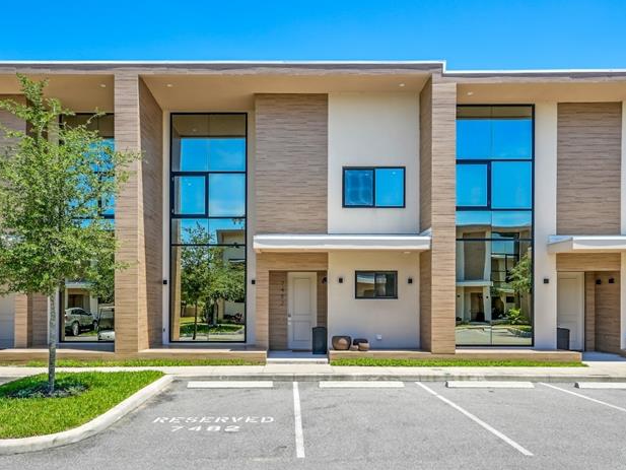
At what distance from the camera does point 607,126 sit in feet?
61.4

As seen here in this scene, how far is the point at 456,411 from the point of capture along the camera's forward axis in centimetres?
1152

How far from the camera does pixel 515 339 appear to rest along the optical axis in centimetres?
1853

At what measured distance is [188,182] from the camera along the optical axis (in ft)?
61.8

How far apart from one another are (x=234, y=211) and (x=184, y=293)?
9.90ft

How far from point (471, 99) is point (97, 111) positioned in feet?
35.5

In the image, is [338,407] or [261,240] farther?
[261,240]

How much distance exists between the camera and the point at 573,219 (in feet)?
61.4

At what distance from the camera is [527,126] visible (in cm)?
1871

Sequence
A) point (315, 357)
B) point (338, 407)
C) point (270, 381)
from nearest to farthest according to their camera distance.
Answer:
point (338, 407), point (270, 381), point (315, 357)

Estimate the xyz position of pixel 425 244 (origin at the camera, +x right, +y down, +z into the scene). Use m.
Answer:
(3.01, 0.24, 16.79)

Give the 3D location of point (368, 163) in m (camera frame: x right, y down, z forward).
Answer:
(1.61, -2.09, 18.09)

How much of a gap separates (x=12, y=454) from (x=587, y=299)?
1701cm

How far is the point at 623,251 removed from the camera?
1867 cm

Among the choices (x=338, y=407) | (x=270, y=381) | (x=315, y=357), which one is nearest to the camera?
(x=338, y=407)

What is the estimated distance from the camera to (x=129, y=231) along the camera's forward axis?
1584 cm

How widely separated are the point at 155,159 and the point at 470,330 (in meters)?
10.5

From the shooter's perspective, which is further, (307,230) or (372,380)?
(307,230)

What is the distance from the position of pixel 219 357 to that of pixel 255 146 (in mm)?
6450

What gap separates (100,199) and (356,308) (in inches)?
355

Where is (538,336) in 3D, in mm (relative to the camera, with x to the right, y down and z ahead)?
(6577, 2977, 18648)

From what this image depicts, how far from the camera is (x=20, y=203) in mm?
10767

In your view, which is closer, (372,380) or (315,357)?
(372,380)
